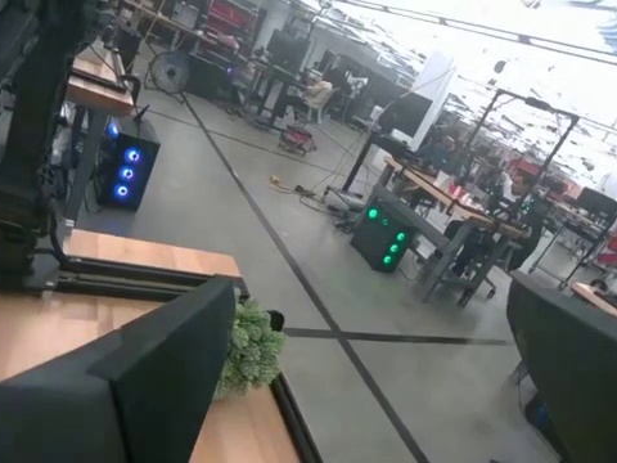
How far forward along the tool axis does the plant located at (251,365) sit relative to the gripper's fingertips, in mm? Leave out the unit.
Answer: 323
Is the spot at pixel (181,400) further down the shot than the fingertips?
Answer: yes
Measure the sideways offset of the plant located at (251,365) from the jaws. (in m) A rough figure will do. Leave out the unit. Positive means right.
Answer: -0.11
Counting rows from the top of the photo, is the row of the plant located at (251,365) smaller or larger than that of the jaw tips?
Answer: larger
